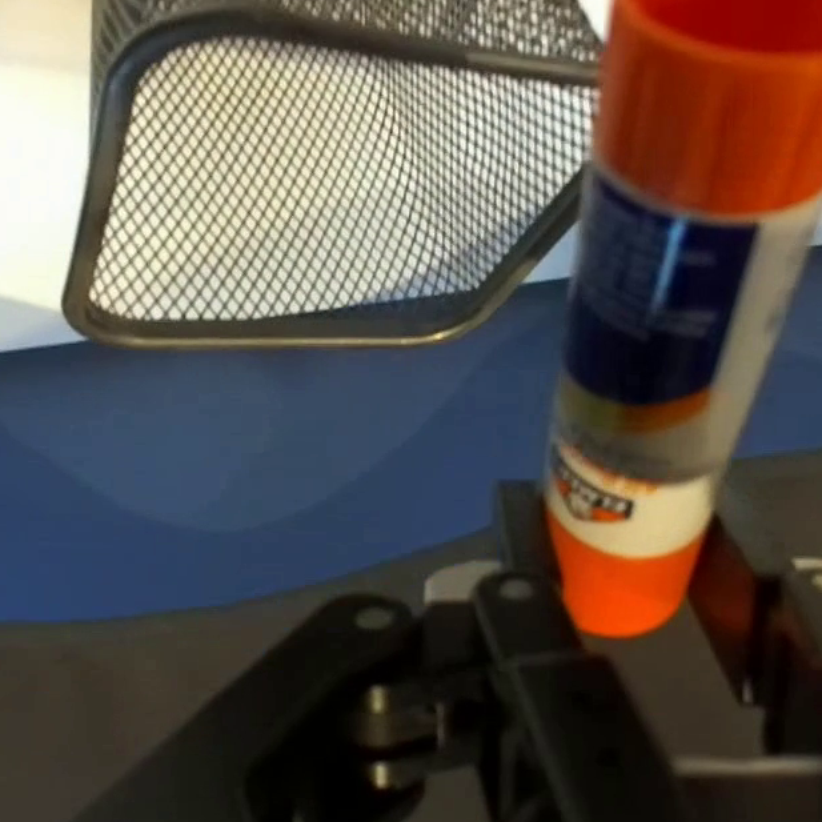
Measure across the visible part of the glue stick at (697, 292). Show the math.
Real size ≈ 2.5 cm
Edges: (578, 250), (781, 323)
Size in pixels = √((781 - 578)² + (323 - 250)²) = 216 px
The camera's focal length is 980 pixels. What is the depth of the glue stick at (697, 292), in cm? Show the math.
Distance from the camera = focal length · real size / size in pixels = 980 · 2.5 / 216 = 11.3 cm
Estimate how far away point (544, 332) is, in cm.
47.5
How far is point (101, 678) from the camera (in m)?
0.301
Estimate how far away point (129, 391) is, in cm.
43.3
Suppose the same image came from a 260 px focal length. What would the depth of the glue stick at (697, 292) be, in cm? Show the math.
Distance from the camera = focal length · real size / size in pixels = 260 · 2.5 / 216 = 3.0 cm
